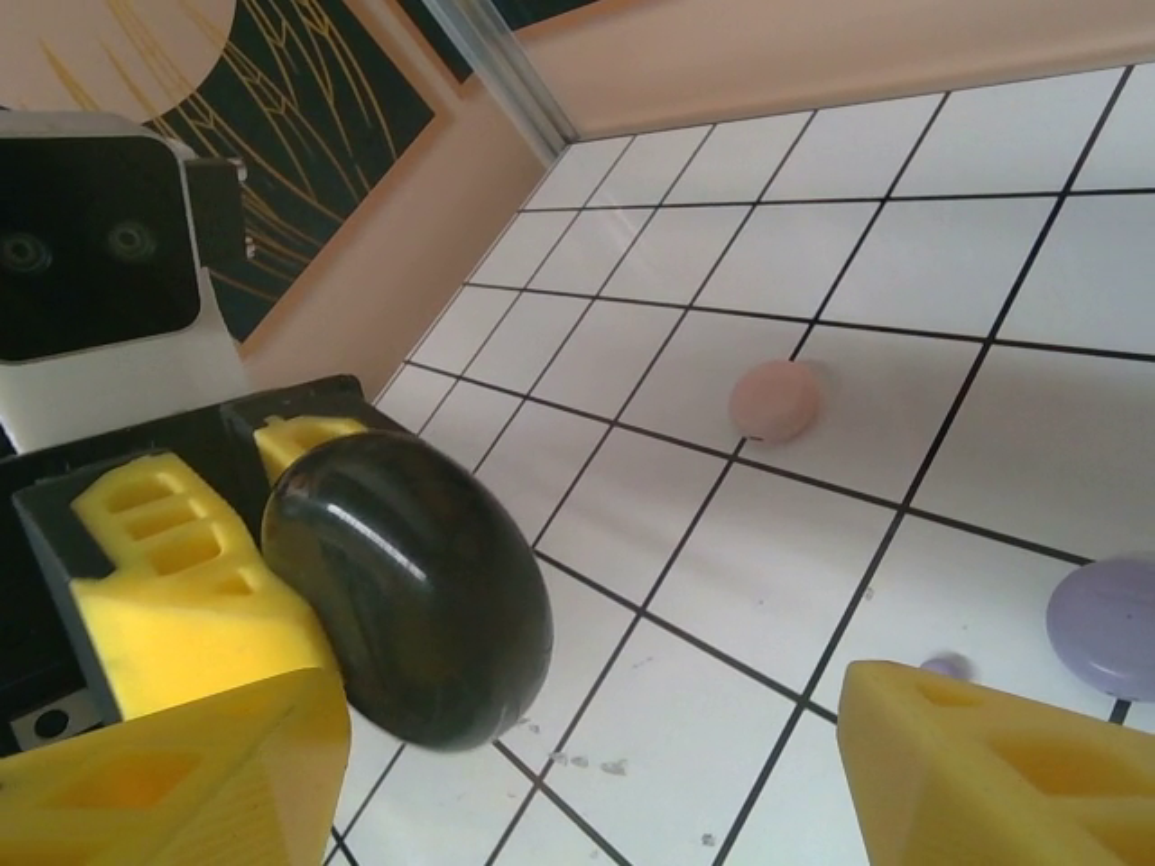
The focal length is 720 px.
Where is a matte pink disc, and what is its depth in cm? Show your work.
Pixel: (776, 397)
Edge pixels: (729, 393), (824, 410)
Apparent size = sqrt((824 - 729)^2 + (410 - 393)^2) = 97 px
True size: about 5.2 cm
Depth = focal length * true size / apparent size = 720 * 5.2 / 97 = 38.6 cm
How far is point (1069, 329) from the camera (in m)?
0.332
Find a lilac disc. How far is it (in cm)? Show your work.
Pixel: (1110, 623)
Edge pixels: (1099, 561), (1099, 690)
Apparent size = 690 - 561 = 129 px
True size: about 4.5 cm
Depth = focal length * true size / apparent size = 720 * 4.5 / 129 = 25.1 cm
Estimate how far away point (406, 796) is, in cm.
40.0
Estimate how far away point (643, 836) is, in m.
0.312
